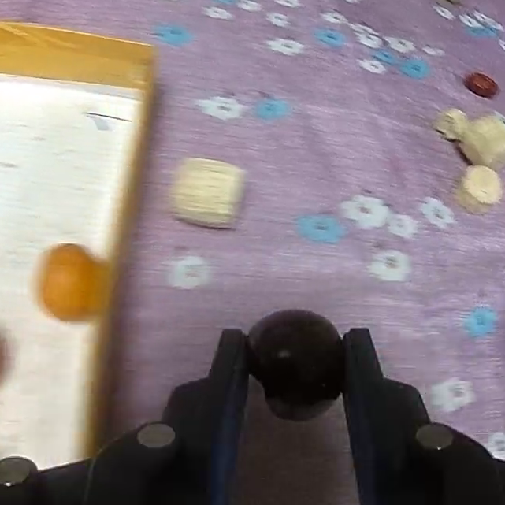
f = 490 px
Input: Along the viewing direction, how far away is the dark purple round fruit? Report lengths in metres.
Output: 0.104
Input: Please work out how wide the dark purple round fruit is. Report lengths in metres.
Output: 0.022
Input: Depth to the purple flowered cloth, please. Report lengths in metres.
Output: 0.398
